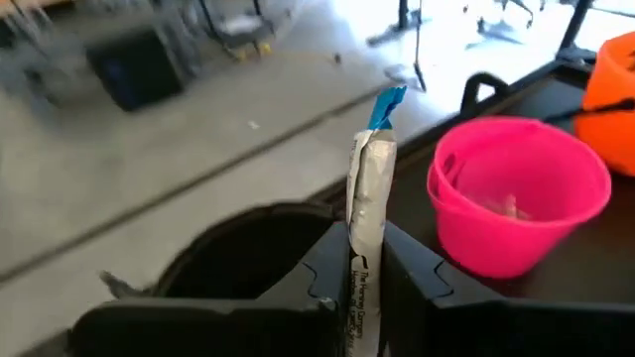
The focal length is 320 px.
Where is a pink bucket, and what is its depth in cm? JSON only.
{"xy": [506, 157], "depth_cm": 36.8}
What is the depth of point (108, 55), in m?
2.223
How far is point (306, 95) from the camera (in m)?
2.344
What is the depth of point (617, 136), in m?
0.381
